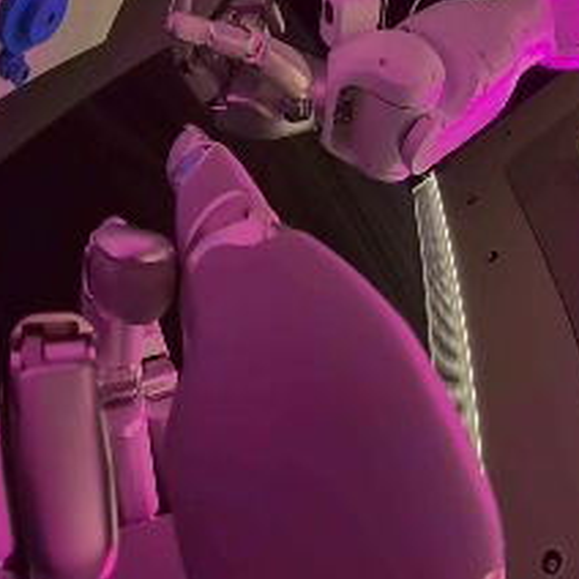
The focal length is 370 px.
viewer distance to point x=476, y=353: 1.76 m
distance from camera to point x=446, y=208: 2.48 m
closer to camera (point x=517, y=304 vs point x=113, y=69): point x=113, y=69
